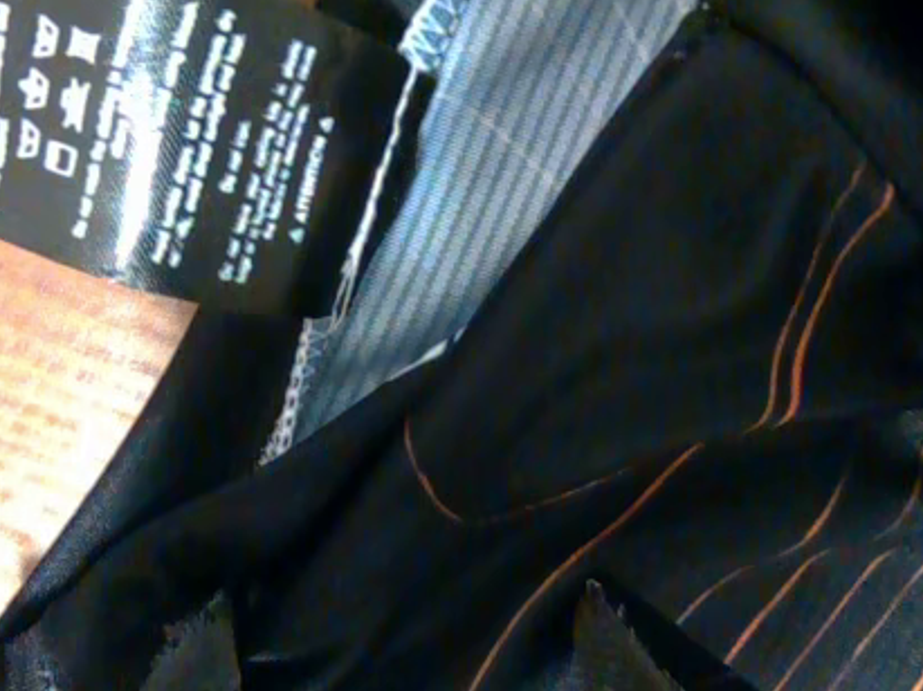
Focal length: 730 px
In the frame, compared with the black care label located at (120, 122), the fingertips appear lower.
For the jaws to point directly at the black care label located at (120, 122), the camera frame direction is up.
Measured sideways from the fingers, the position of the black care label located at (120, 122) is 1.0 inches left.
